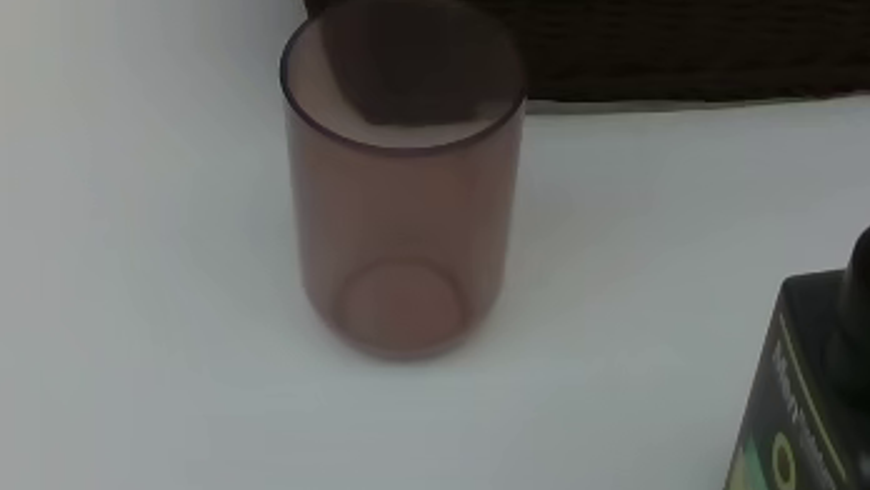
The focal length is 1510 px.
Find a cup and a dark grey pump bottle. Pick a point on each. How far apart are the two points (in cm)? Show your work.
Cup: pixel (406, 83), depth: about 43.8 cm
Dark grey pump bottle: pixel (866, 471), depth: about 33.1 cm
Offset in the image plane: about 14.5 cm
Depth offset = 43.8 - 33.1 = 10.7 cm
Straight-line distance = sqrt(offset in the image plane^2 + depth offset^2) = sqrt(14.5^2 + 10.7^2) = 18.0 cm
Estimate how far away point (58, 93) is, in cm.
54.4
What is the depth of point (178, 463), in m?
0.445
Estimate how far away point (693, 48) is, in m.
0.522
